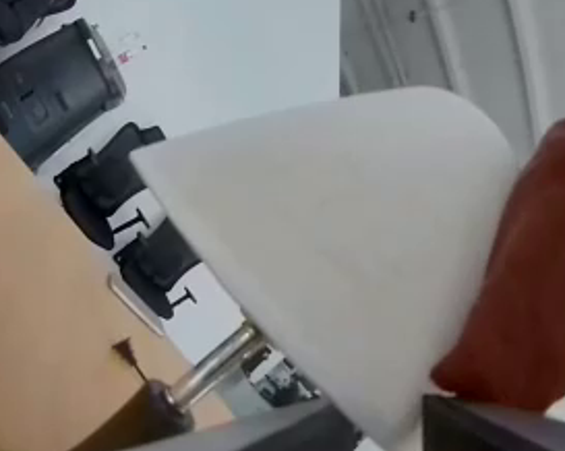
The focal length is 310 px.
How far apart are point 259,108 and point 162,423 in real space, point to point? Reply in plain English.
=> They're about 9.1 feet apart.
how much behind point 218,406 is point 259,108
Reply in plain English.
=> My estimate is 6.9 feet.
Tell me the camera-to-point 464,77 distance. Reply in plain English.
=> Maybe 13.3 feet.
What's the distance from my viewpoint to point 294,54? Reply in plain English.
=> The depth is 8.8 feet.
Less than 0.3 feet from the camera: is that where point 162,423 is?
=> Nope.
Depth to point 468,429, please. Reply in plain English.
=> It's roughly 0.2 feet from the lens.
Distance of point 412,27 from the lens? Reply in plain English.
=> Roughly 14.0 feet.
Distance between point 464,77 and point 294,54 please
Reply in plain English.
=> They're about 10.1 feet apart.
